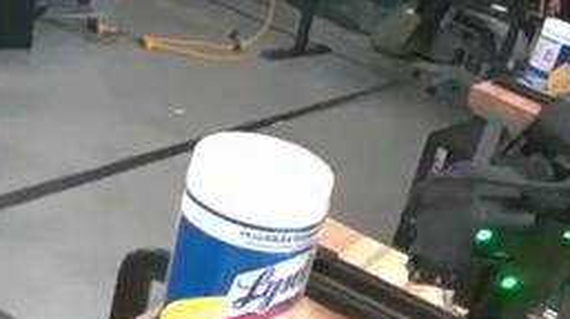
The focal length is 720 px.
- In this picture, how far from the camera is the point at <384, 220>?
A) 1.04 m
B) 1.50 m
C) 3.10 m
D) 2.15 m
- C
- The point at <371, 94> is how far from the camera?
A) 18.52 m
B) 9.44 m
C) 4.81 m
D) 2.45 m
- C
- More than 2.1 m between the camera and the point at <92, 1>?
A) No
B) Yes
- B
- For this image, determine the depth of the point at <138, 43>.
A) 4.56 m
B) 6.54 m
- A
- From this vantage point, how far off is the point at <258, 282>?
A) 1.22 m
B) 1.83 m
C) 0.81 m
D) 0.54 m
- D
